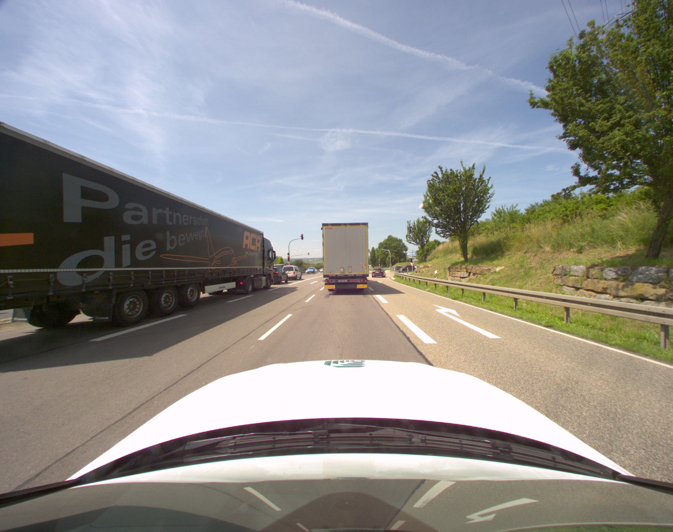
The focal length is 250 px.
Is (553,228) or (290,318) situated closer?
(290,318)

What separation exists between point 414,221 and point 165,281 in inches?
1072

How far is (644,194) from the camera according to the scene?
7345mm

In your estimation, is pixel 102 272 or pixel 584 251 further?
pixel 584 251

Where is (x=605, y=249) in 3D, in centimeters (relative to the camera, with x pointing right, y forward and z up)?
(1078, 1026, 60)

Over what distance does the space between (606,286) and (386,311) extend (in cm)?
648

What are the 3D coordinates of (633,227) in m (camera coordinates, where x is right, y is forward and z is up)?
(11.21, 9.66, 1.40)

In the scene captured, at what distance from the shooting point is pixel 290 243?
39.8m

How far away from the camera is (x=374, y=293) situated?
49.0 ft

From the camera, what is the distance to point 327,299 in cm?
1206

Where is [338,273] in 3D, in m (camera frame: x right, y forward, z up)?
(-0.17, 13.80, -0.47)

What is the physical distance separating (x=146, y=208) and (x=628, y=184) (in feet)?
43.3

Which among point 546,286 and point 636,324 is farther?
point 546,286

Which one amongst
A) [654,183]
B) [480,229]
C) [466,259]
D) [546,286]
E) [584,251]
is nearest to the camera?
[654,183]

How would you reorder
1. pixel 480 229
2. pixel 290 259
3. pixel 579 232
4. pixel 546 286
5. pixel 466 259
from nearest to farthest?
pixel 546 286 < pixel 579 232 < pixel 466 259 < pixel 480 229 < pixel 290 259

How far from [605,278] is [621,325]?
1800 mm

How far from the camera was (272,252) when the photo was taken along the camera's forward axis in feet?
64.8

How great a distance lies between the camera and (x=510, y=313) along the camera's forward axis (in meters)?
7.92

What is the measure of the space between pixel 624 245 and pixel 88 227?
55.2 ft

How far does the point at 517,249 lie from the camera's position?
15.9 m

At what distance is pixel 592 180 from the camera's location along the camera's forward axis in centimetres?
692

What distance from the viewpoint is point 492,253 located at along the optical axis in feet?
59.4

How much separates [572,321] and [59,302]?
40.3 ft
